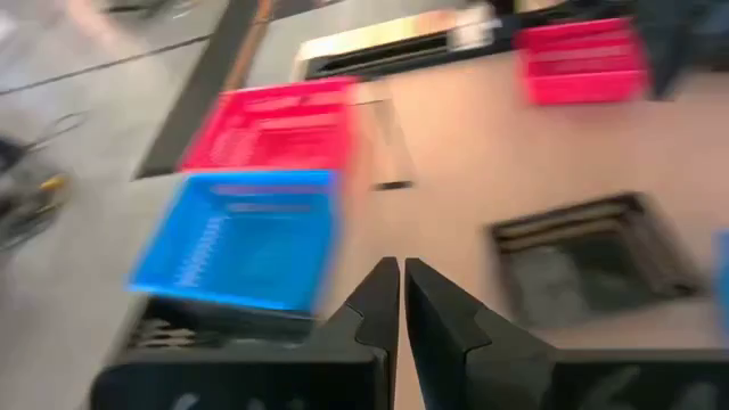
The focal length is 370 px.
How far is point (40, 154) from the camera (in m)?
2.842
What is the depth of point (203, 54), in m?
2.967
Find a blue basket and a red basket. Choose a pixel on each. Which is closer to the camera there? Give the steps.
Blue basket: pixel (239, 251), depth ≈ 35.2 cm
Red basket: pixel (583, 62), depth ≈ 53.0 cm
Comparison: 35.2 < 53.0
Closer: blue basket
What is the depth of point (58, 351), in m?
1.716
